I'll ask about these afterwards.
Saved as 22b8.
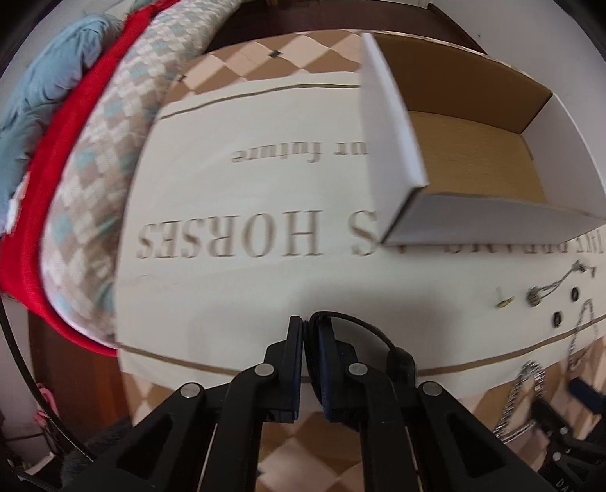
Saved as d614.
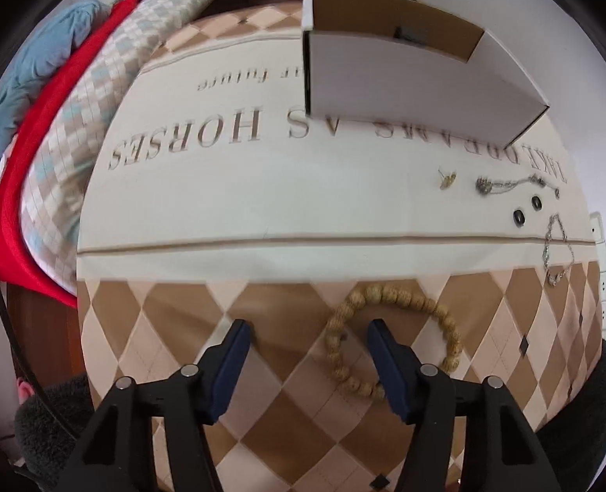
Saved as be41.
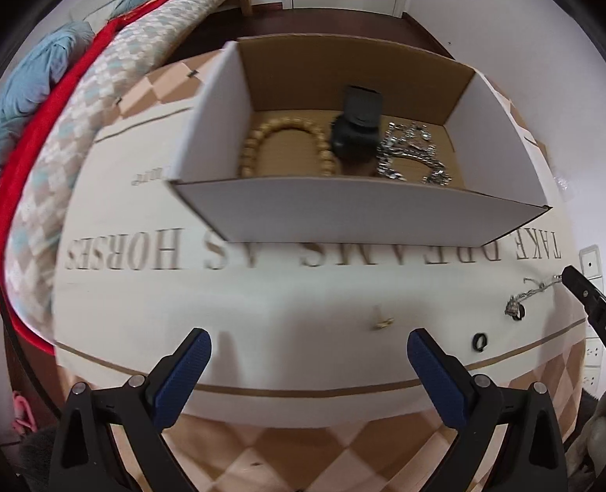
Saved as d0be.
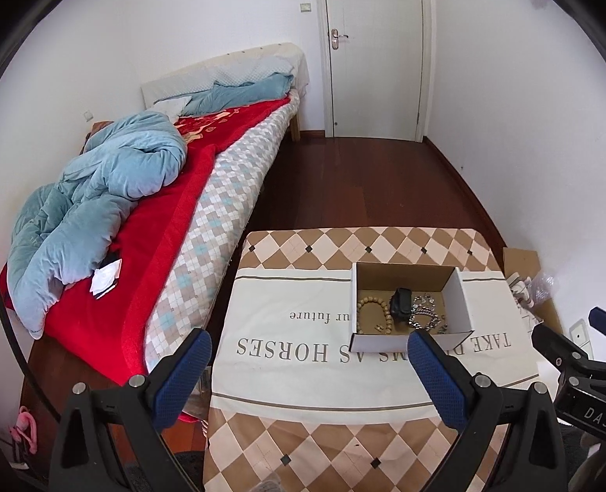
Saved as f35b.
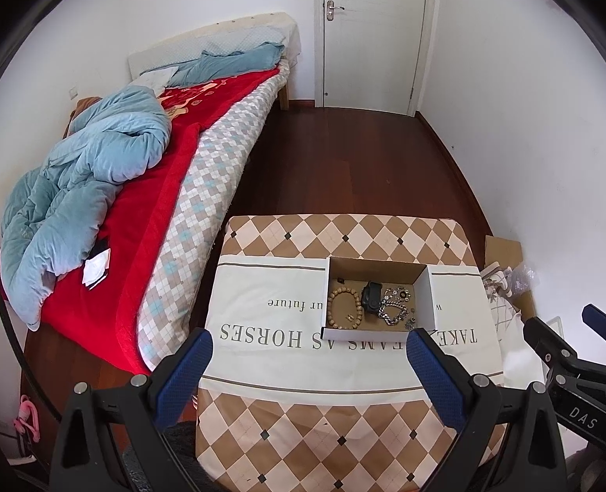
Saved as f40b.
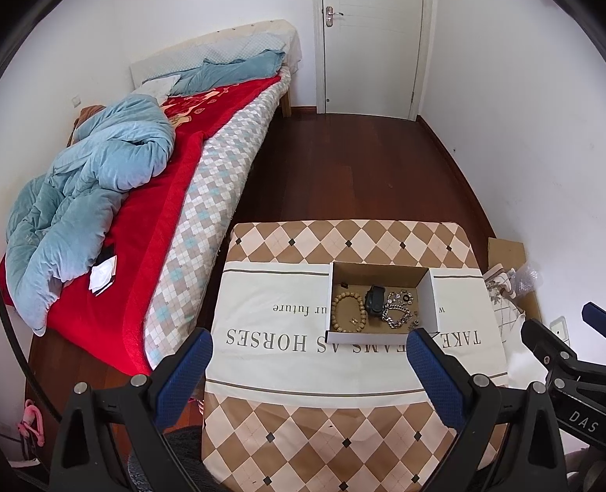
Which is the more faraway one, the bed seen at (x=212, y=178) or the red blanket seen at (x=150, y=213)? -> the bed
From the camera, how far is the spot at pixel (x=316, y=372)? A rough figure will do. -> approximately 35cm
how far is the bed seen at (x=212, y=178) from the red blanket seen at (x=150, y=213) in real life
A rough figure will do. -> approximately 21cm
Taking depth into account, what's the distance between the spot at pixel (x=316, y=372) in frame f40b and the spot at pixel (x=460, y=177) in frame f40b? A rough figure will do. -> approximately 152cm
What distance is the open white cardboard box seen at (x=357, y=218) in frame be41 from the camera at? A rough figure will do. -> approximately 11cm
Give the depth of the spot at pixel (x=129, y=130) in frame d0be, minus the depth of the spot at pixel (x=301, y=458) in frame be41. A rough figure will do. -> 65cm
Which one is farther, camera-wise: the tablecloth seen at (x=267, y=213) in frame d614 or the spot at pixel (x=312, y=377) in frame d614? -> the tablecloth seen at (x=267, y=213) in frame d614
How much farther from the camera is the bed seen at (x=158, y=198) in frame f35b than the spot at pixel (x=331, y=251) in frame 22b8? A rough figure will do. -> 38cm
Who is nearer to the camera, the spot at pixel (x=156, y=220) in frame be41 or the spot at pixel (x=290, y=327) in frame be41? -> the spot at pixel (x=290, y=327) in frame be41
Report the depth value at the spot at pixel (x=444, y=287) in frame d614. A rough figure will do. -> approximately 12cm
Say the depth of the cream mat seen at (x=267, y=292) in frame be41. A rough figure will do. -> approximately 13cm
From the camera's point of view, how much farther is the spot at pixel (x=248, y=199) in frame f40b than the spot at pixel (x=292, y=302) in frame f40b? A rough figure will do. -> approximately 85cm
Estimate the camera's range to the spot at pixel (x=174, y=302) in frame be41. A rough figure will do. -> approximately 13cm
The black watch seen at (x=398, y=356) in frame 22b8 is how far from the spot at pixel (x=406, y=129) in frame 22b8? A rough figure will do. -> approximately 11cm
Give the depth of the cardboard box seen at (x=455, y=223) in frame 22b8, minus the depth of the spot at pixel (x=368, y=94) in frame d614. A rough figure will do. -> -3cm
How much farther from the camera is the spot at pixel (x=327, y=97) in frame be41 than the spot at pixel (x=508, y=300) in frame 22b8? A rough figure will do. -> 4cm
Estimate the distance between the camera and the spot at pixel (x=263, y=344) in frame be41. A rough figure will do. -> approximately 13cm
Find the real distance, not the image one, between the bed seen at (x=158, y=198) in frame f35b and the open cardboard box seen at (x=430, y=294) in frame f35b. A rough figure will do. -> approximately 64cm
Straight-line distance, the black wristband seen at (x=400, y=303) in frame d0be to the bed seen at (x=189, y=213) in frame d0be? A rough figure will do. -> approximately 51cm
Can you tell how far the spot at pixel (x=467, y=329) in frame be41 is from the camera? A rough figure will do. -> approximately 12cm
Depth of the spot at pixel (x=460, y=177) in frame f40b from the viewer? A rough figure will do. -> approximately 128cm
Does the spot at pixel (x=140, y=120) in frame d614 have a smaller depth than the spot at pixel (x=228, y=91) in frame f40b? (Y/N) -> Y
